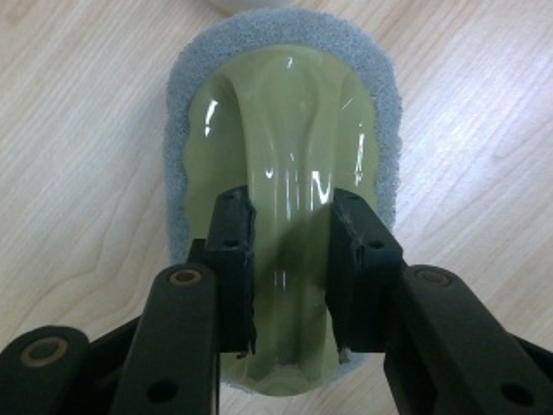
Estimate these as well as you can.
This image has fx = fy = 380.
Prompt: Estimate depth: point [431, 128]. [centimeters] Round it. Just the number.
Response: 19

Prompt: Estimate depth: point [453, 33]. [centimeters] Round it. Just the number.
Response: 18

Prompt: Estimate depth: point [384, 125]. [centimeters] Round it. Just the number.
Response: 13

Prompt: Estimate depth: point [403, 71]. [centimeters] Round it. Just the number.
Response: 18

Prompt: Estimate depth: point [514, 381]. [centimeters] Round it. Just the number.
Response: 5

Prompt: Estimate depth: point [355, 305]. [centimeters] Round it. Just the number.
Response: 8

